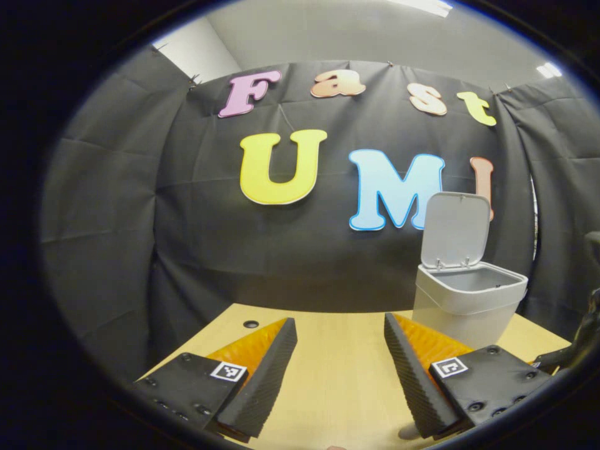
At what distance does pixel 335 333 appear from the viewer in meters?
0.56

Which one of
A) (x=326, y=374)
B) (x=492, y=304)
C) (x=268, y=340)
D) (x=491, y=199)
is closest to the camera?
(x=268, y=340)

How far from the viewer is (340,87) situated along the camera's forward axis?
2.695 feet

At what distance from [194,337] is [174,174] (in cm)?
80.9

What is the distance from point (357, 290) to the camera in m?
0.73

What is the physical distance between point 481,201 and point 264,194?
0.76 m

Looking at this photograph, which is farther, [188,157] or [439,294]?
[188,157]

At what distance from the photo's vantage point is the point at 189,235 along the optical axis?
0.81 metres

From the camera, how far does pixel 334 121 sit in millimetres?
783

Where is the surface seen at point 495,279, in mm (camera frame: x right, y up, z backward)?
(507, -168, -318)

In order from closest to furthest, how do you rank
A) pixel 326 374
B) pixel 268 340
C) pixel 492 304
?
pixel 268 340, pixel 492 304, pixel 326 374

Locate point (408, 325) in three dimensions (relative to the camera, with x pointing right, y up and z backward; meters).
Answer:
(0.070, -0.078, -0.104)

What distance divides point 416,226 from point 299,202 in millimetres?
479

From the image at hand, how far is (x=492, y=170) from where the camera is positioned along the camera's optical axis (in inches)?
25.56

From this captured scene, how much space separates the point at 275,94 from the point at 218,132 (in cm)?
37.1

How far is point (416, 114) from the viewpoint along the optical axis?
0.73m

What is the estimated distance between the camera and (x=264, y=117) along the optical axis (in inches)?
32.14

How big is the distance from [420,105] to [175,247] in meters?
1.46

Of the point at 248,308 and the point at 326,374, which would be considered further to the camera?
the point at 248,308

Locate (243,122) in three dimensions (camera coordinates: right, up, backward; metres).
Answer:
(-0.294, 0.551, -0.818)

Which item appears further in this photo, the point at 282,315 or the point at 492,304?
the point at 282,315

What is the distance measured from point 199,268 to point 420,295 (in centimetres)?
87.3

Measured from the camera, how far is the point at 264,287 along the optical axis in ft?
2.58
